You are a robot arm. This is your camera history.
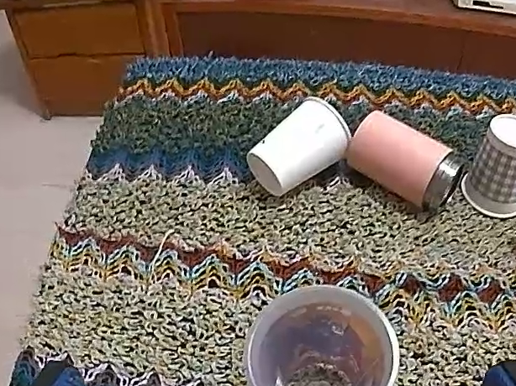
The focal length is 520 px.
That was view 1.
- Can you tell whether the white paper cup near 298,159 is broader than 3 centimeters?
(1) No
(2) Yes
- 2
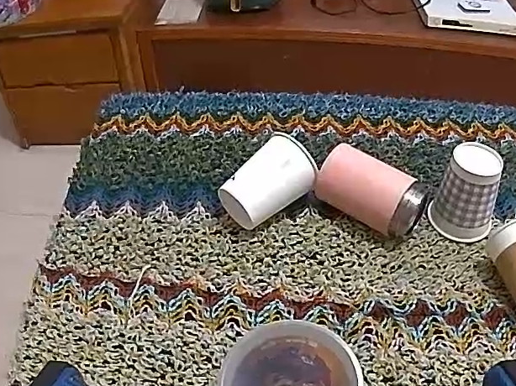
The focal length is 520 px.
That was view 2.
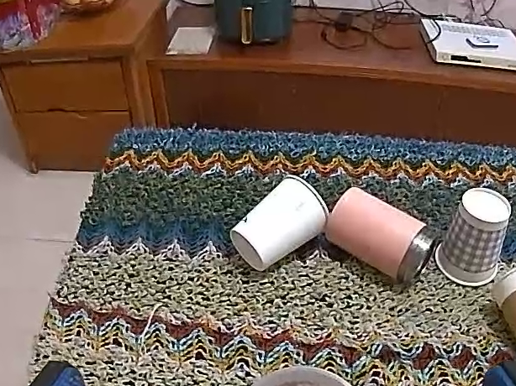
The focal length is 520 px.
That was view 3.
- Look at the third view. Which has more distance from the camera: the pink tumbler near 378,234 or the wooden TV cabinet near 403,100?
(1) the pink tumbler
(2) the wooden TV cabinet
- 2
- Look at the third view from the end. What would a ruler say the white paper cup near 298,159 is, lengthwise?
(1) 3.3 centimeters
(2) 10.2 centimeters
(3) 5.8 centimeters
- 2
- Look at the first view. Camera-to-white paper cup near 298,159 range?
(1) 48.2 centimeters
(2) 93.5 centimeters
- 1
